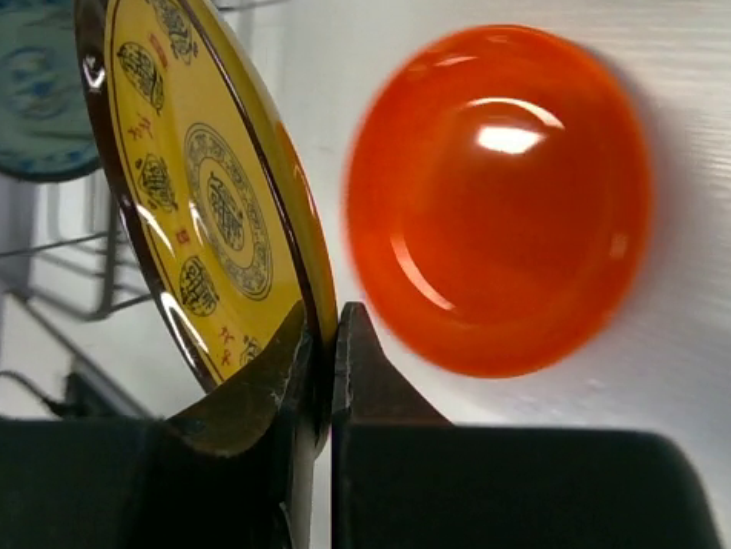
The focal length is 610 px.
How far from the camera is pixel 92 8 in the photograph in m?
0.177

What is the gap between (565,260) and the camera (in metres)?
0.244

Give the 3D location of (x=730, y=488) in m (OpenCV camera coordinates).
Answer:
(0.128, 0.075, 0.216)

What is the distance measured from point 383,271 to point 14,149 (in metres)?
0.317

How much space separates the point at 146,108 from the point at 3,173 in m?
0.313

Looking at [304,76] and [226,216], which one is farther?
[304,76]

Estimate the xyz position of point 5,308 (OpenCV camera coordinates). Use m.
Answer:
(-0.428, 0.040, 0.706)

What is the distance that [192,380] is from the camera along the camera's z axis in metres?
0.449

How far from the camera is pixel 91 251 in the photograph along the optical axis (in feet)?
1.834

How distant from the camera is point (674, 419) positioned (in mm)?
227

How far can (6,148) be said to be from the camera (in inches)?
17.17

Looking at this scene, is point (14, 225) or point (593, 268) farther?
point (14, 225)

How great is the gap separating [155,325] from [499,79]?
0.345m

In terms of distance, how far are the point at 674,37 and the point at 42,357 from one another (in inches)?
25.63

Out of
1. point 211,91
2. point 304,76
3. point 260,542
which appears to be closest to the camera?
point 260,542

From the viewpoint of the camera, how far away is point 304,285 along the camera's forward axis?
0.120 meters

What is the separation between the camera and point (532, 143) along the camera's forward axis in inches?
9.94

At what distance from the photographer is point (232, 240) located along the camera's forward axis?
185mm

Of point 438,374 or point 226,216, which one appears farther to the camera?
point 438,374

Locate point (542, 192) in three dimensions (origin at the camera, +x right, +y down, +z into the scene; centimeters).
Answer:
(7.4, -3.4, 25.0)

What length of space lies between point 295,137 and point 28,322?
18.67 inches

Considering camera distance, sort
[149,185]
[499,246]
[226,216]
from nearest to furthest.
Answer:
[226,216]
[149,185]
[499,246]

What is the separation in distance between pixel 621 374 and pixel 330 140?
0.194m
